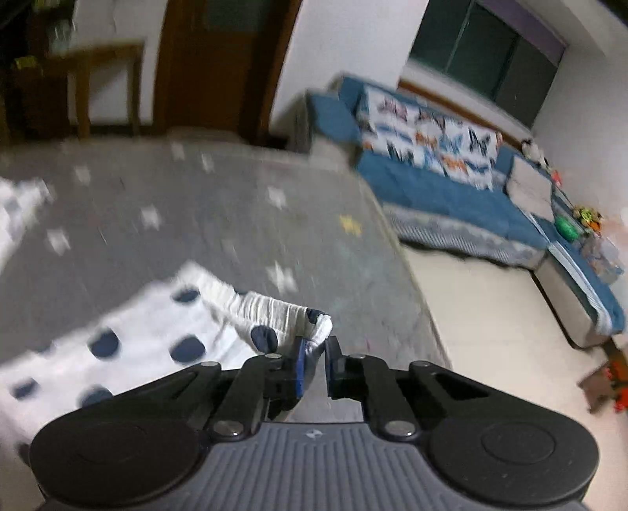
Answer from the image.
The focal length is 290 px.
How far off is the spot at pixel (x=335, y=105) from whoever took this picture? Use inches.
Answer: 51.4
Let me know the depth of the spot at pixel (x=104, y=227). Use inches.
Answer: 8.1
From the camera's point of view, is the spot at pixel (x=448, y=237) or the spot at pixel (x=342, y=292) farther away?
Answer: spot at pixel (x=448, y=237)
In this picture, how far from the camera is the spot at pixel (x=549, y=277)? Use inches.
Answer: 64.3
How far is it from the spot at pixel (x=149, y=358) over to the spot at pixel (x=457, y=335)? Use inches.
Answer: 51.3
